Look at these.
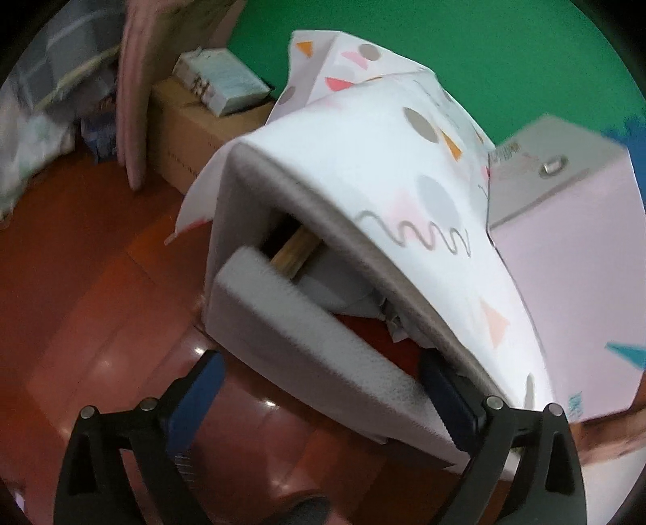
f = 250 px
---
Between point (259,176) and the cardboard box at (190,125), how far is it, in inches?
15.6
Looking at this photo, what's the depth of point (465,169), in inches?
5.7
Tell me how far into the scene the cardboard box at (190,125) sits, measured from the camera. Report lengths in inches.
12.8
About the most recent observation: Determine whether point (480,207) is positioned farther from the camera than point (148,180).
no
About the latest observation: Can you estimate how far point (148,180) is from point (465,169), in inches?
25.0
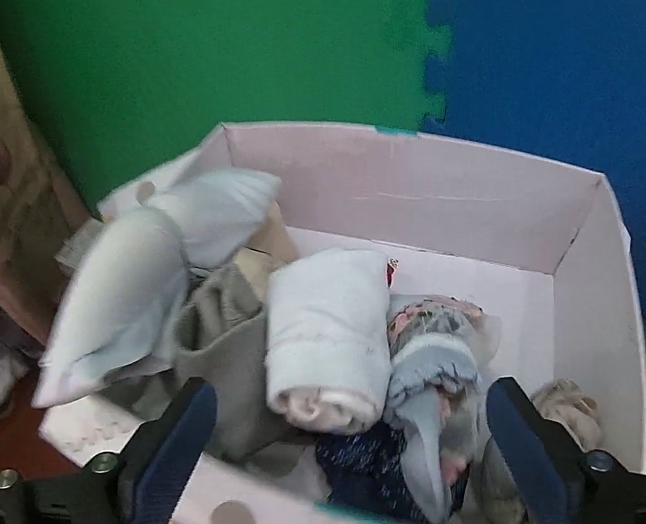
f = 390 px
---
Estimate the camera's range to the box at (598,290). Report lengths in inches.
7.6
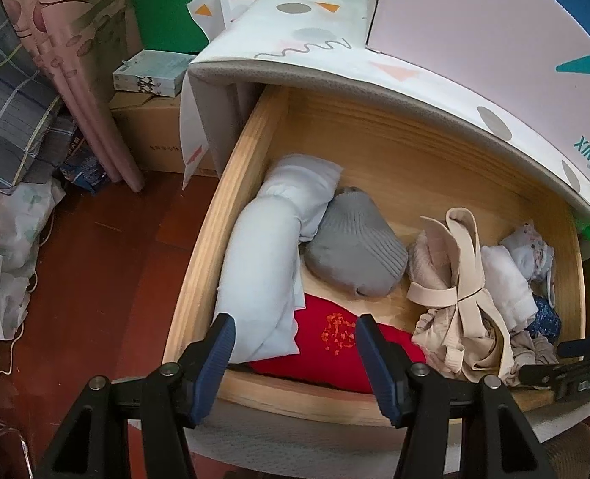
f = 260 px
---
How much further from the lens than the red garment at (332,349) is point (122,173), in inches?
13.8
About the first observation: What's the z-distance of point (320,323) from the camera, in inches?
3.4
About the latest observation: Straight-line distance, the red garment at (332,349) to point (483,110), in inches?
7.8
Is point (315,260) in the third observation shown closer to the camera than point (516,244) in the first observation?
no
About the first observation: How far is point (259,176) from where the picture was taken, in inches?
2.9
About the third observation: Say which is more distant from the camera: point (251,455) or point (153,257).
point (153,257)
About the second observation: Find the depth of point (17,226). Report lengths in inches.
19.4
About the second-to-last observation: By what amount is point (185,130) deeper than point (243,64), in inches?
3.9
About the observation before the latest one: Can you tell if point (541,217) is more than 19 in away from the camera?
no
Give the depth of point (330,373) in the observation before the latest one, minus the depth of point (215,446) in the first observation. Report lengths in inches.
-8.8
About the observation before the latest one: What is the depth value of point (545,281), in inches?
11.3
